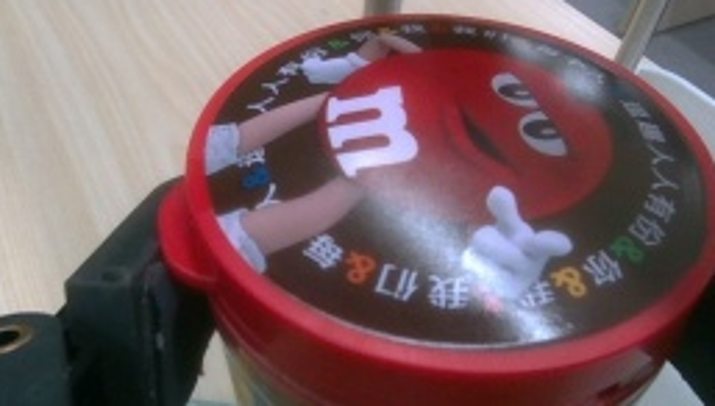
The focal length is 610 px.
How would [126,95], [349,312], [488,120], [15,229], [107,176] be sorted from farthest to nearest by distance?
[126,95]
[107,176]
[15,229]
[488,120]
[349,312]

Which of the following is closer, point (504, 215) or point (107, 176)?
point (504, 215)

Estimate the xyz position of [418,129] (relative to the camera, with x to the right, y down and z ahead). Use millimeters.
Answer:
(8, -10, 80)

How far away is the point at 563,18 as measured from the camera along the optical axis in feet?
1.57

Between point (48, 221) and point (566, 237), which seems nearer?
point (566, 237)

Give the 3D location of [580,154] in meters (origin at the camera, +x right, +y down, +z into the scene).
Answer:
(0.029, -0.006, 0.078)

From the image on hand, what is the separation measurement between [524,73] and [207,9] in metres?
0.40

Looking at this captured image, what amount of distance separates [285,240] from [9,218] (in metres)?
0.28

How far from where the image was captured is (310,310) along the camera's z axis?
0.06m

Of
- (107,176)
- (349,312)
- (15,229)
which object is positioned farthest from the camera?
(107,176)

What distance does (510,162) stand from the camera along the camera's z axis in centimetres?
7.6

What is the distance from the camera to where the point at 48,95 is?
361mm

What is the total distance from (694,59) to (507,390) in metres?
1.94

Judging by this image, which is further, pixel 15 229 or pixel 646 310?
pixel 15 229

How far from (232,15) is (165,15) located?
47mm

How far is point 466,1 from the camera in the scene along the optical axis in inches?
19.06

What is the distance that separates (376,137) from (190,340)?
0.04m

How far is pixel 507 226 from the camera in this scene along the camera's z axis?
6.9 cm

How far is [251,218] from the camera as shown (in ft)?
0.23

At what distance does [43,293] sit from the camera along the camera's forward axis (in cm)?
27.4

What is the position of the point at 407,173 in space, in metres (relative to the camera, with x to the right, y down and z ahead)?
(0.006, -0.004, 0.074)

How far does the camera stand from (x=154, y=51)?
0.40m
